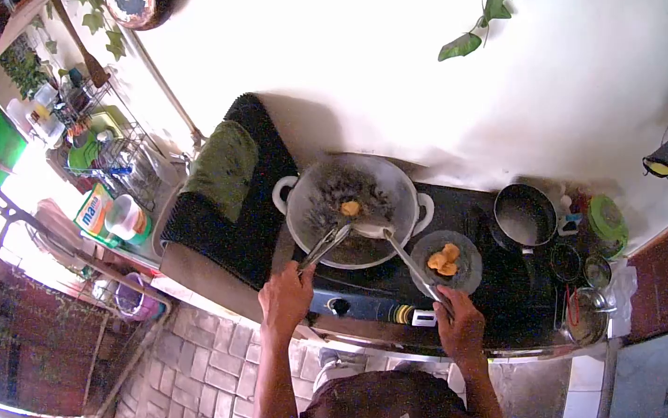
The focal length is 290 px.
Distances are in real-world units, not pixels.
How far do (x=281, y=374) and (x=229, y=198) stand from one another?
0.360m

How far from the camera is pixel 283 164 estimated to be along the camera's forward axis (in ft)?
2.396

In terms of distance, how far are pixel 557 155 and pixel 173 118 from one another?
1.240 meters

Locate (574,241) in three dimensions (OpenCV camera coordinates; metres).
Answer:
(0.680, 0.105, 0.603)

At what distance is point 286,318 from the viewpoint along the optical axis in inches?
17.34

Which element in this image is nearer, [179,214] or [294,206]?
[179,214]

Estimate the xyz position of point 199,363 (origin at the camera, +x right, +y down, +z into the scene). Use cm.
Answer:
(-80.7, 94.8, 143.0)

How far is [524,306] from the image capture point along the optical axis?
65.7cm

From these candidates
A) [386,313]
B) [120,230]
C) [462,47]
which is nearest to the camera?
[462,47]

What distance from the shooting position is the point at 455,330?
0.445 m

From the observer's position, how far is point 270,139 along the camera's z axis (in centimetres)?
70.6

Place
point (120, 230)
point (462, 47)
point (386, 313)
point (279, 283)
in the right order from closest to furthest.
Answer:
point (462, 47)
point (279, 283)
point (386, 313)
point (120, 230)

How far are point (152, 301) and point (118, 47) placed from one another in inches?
57.65

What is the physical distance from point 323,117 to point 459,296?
0.537 metres

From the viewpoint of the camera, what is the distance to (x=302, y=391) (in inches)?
49.56

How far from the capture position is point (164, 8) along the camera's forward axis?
0.383 m

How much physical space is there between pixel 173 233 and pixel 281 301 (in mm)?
234

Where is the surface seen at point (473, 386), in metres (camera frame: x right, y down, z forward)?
(0.258, 0.337, 0.419)

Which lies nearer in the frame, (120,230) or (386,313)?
(386,313)

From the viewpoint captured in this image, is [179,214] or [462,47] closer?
[462,47]

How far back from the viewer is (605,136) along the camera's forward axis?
1.709 feet

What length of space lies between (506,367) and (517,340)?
69.4 centimetres

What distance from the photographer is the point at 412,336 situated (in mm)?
728
